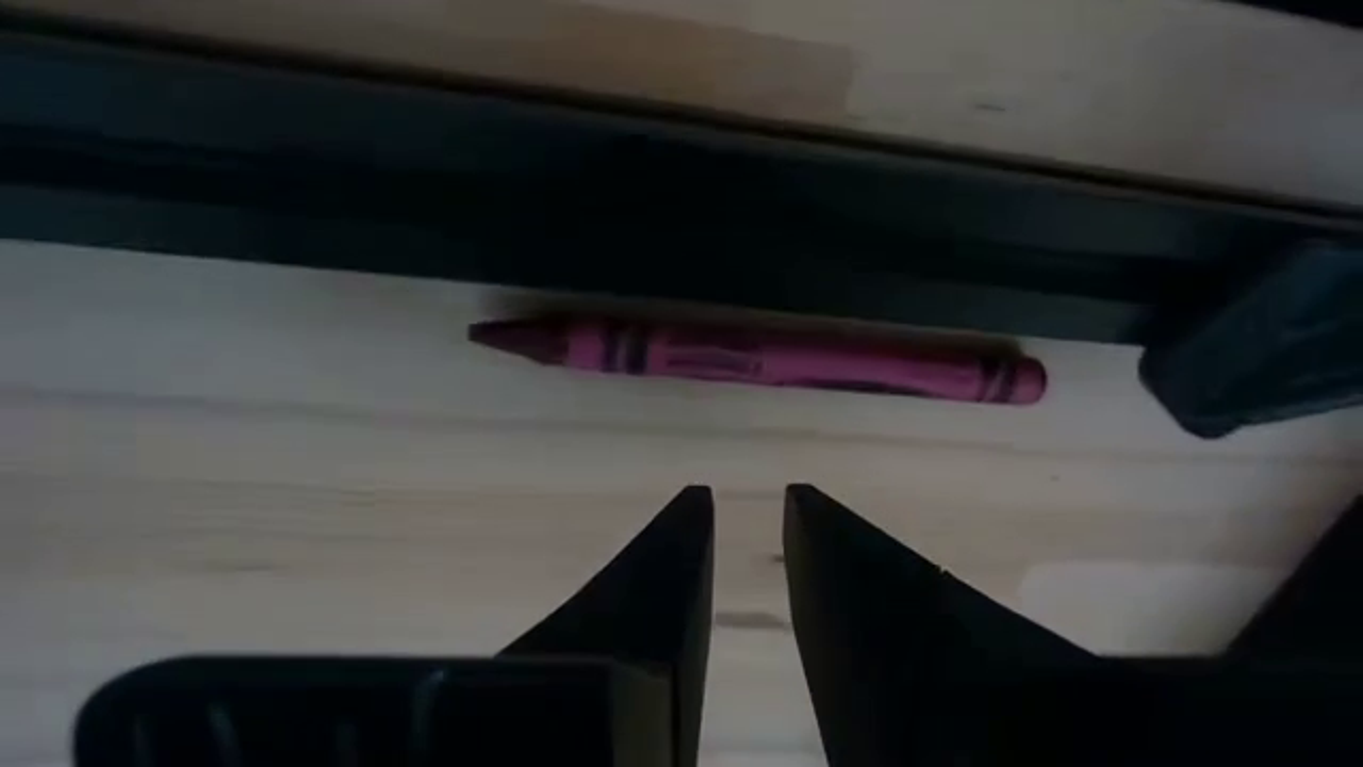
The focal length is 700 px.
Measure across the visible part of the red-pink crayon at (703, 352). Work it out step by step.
Physical span ≈ 9.6 cm
Edge pixels: (469, 334), (1044, 380)
Span in pixels = sqrt((1044 - 469)^2 + (380 - 334)^2) = 577 px
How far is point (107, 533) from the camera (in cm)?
12.6
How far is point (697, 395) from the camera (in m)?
0.122
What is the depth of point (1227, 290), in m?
0.096
